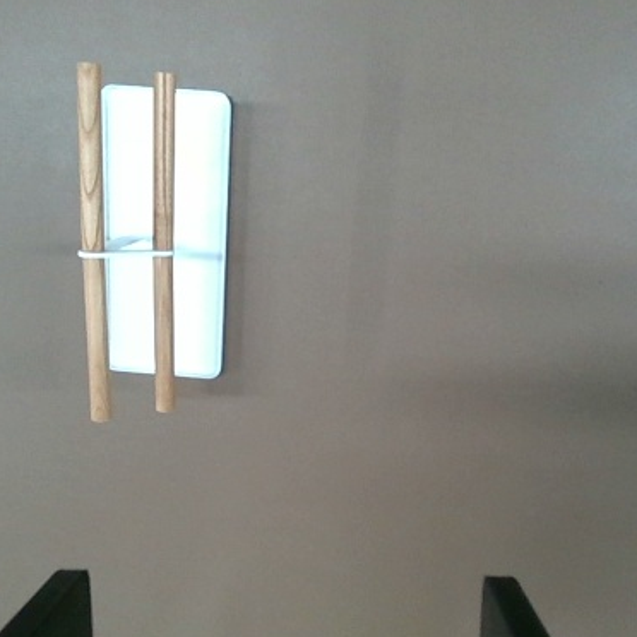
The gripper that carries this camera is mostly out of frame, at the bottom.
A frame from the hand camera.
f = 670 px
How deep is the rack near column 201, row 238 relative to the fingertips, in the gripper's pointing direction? 404 mm
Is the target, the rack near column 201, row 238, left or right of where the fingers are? left
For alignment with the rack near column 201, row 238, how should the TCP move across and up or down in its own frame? 97 mm to the left, 132 mm up
